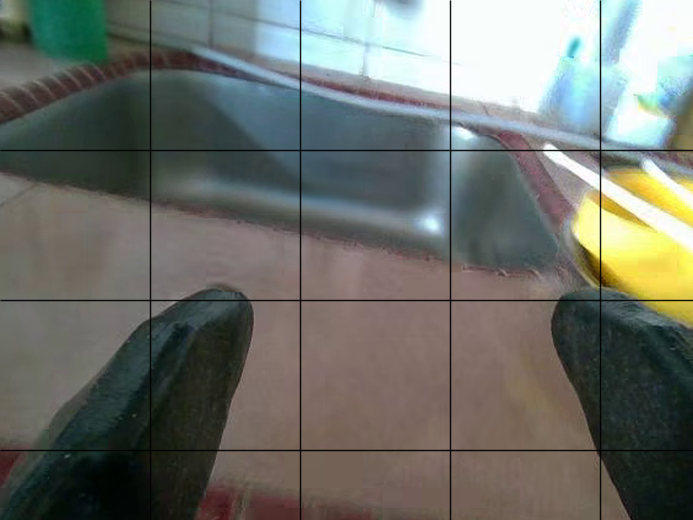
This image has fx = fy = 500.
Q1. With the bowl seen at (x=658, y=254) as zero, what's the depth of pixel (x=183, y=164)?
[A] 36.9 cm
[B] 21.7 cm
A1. A

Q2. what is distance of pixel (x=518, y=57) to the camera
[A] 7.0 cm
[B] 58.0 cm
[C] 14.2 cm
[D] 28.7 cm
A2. B

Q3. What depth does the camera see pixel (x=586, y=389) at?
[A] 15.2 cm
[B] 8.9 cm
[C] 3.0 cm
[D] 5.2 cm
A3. B

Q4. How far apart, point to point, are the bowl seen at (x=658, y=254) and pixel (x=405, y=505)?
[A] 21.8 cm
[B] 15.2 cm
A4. B

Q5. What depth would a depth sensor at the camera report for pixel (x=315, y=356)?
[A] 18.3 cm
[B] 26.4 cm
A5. A

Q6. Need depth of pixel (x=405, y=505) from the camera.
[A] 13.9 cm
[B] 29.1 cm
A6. A

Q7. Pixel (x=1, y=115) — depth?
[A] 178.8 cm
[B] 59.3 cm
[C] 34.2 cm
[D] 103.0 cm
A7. C

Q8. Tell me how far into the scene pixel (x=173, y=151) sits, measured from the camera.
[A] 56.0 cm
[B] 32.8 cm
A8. A

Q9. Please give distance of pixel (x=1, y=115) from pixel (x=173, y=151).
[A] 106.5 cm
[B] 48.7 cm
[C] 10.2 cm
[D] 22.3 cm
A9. D

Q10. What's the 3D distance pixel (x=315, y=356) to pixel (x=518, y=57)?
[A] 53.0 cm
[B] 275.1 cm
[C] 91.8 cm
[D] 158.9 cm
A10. A

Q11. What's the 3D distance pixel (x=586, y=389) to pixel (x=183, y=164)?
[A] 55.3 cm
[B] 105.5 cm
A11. A

